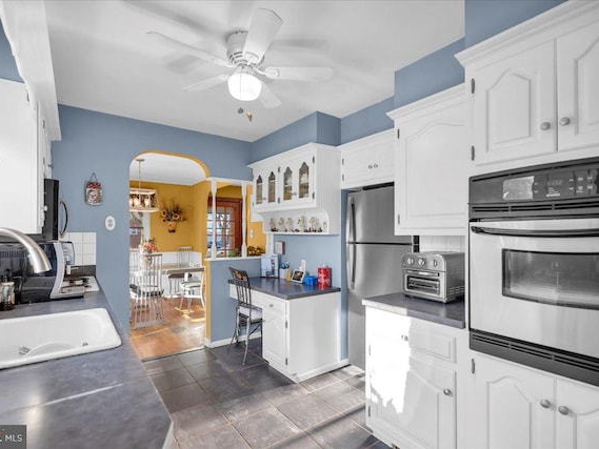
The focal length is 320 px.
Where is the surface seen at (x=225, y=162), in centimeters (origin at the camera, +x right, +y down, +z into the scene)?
(-96, -81, 410)

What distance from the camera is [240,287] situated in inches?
140

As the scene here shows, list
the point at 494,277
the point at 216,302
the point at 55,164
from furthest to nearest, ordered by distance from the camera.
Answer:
the point at 216,302 > the point at 55,164 > the point at 494,277

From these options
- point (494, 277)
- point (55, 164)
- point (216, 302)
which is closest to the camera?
point (494, 277)

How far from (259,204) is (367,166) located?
1591 mm

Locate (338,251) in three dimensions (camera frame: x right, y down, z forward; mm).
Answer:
(399, 283, 3292)

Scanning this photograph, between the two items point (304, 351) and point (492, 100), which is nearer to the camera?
point (492, 100)

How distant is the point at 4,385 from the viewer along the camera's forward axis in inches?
37.7

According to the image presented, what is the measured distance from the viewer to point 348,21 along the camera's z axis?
1.93 metres

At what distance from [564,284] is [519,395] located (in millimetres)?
535

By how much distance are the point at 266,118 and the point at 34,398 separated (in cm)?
310

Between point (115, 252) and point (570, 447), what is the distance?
11.9ft

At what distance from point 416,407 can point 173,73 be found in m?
2.88

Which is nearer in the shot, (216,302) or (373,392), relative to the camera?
(373,392)

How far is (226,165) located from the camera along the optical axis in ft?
13.5

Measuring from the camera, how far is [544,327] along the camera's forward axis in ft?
4.38

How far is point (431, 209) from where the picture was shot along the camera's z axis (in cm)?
215

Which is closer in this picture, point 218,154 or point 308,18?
point 308,18

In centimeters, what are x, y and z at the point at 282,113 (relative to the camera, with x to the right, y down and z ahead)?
(-18, -118, 335)

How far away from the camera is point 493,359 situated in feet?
4.98

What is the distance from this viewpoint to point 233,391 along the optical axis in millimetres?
2740

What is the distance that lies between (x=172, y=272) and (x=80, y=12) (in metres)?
4.55

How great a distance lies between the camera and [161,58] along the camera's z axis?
226cm
